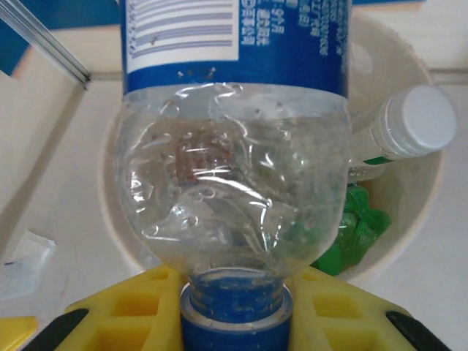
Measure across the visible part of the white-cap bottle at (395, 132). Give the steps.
Physical size ≈ 3.7 cm
Edges: (383, 103), (406, 157)
Apparent size = √((406 - 383)² + (157 - 103)²) = 59 px
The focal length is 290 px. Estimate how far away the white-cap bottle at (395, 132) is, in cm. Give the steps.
Depth = focal length · physical size / apparent size = 290 · 3.7 / 59 = 18.2 cm
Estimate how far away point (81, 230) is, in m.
0.590
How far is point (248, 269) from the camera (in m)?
0.067
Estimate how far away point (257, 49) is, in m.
0.065
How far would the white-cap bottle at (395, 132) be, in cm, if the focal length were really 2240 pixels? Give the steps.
Depth = focal length · physical size / apparent size = 2240 · 3.7 / 59 = 140.5 cm
